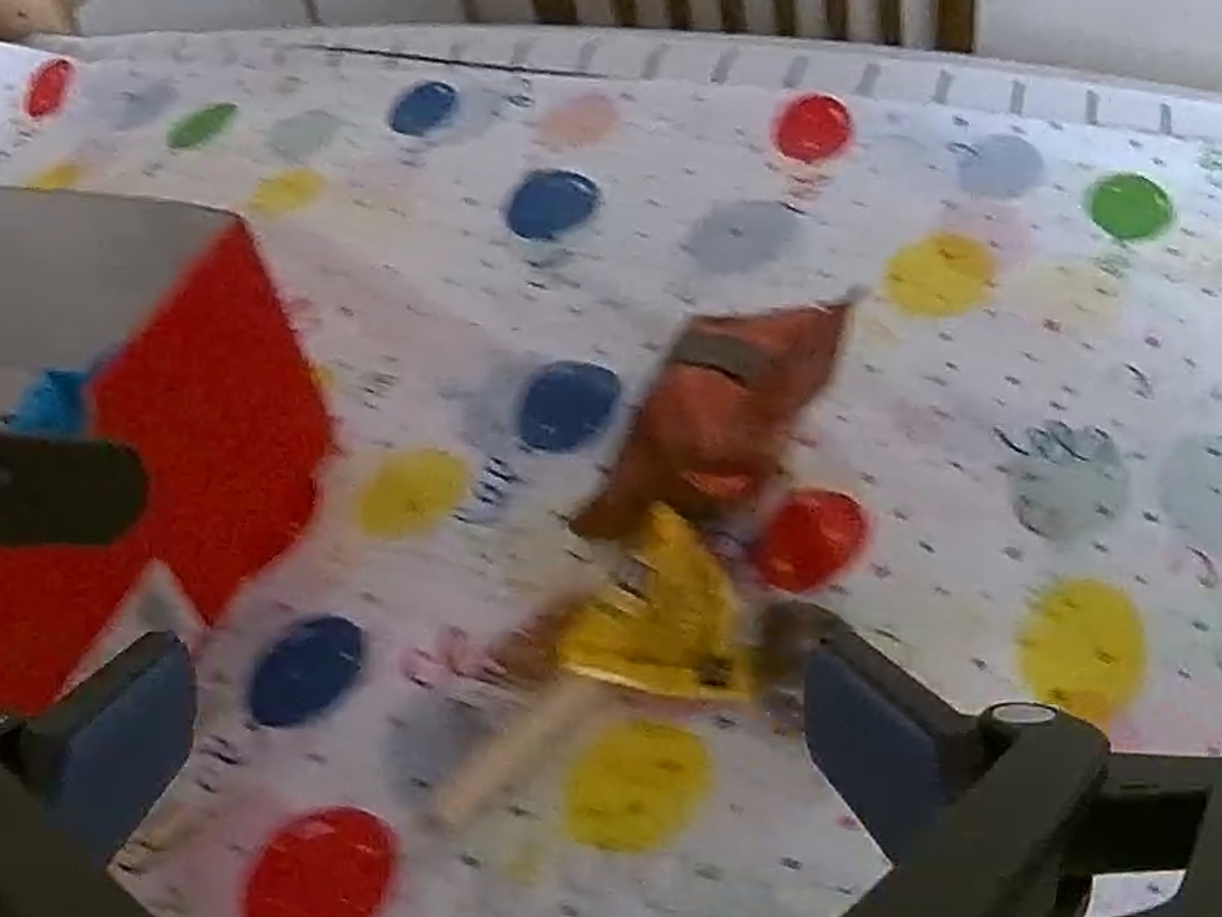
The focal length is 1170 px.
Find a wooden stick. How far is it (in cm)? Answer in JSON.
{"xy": [569, 700], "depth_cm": 32.6}
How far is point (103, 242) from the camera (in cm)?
41.2
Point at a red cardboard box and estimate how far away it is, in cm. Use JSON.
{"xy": [61, 295], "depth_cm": 44.9}
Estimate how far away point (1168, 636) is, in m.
0.30
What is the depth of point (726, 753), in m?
0.31
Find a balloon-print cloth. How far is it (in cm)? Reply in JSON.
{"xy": [1173, 441], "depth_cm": 34.9}
